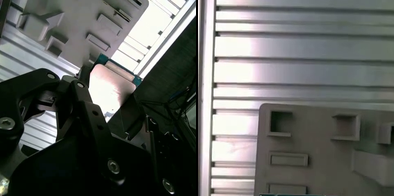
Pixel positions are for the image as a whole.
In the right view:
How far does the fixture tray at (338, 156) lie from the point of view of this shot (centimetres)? 40.8 centimetres
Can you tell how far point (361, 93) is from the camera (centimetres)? 42.9 centimetres
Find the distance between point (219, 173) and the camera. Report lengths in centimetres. 40.0 centimetres
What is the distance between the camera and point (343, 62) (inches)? 17.1 inches
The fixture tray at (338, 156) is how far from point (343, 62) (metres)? 0.143 metres
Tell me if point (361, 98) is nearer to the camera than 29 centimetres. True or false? False
